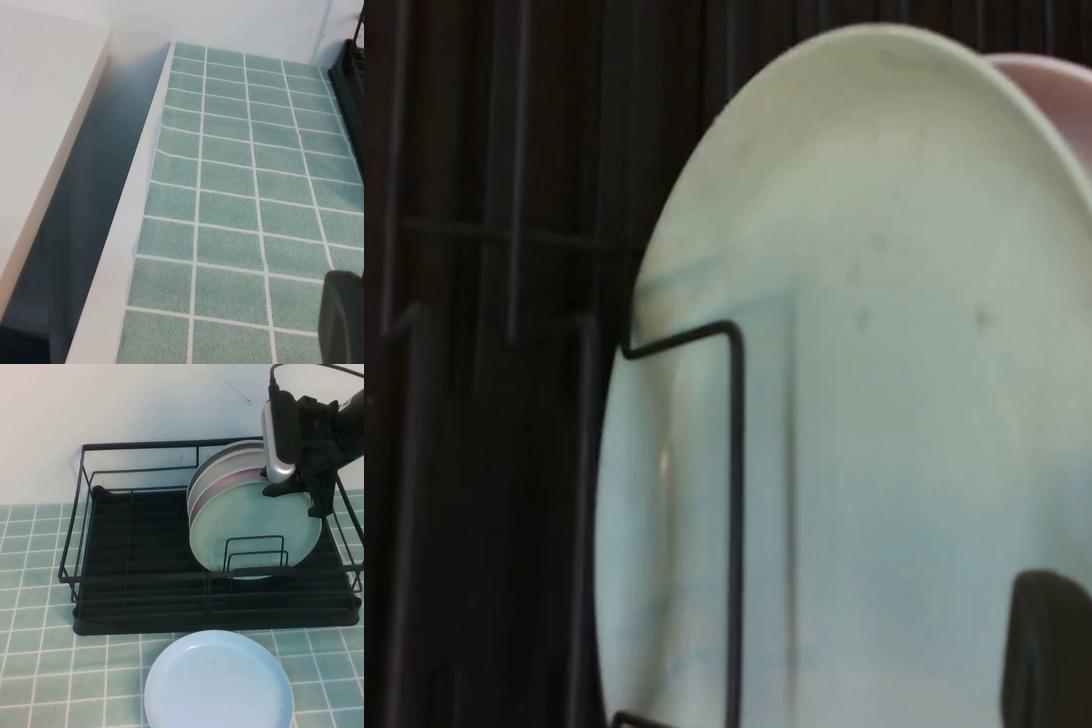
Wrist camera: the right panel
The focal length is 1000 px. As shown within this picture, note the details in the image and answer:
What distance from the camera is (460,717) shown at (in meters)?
0.26

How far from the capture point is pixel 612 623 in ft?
0.83

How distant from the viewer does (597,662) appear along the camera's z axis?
255 millimetres

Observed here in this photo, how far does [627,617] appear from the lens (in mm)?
254

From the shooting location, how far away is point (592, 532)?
259 millimetres

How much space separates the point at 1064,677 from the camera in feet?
0.29

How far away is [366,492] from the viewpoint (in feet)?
0.85

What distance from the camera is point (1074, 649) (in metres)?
0.09

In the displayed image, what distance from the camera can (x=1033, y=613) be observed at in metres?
0.10
